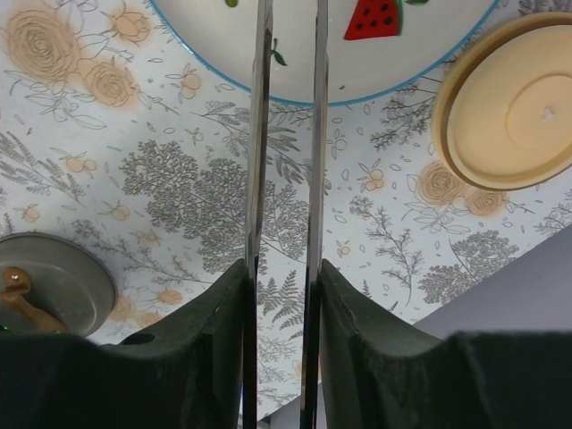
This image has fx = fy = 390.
Input: Any idea how far point column 123, row 130 is from point column 280, row 213?
a. 12.5 cm
b. 27.4 cm
c. 2.6 cm
d. 5.7 cm
Output: a
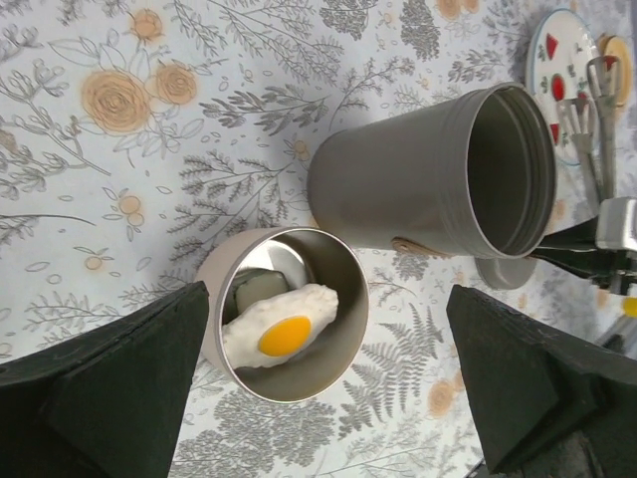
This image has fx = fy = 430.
Input: Any idea how far point column 377, row 412 is from point column 263, row 260?
a. 7.1 cm
b. 11.8 cm
c. 32.4 cm
d. 19.5 cm
Output: d
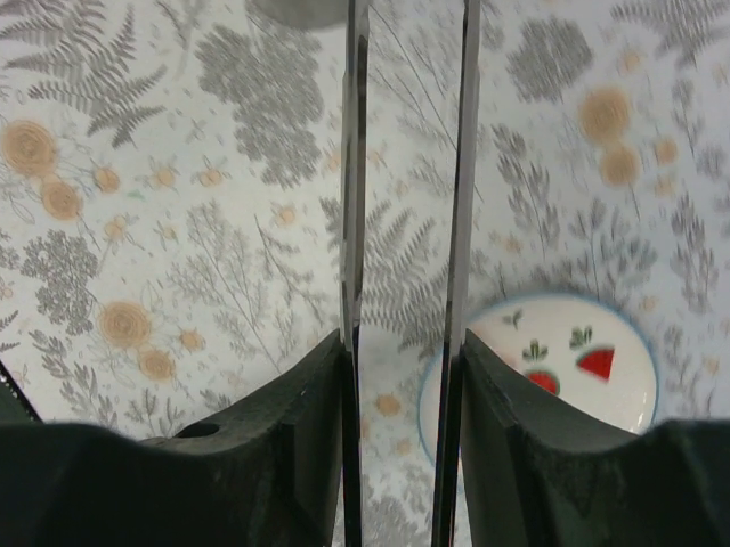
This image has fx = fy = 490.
Input: Any idea how far point column 572, row 157 is from point column 484, row 467?
a. 149.5 cm
b. 70.8 cm
c. 33.5 cm
Output: c
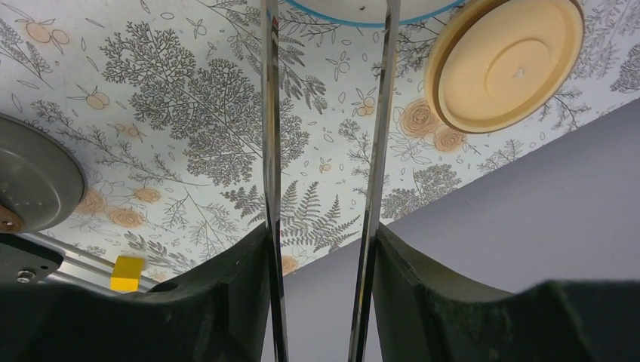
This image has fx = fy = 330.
Input: Any idea how far point column 355, row 154 is from point column 516, row 283?
a. 6.4 cm
b. 10.9 cm
c. 3.8 cm
d. 18.5 cm
Output: d
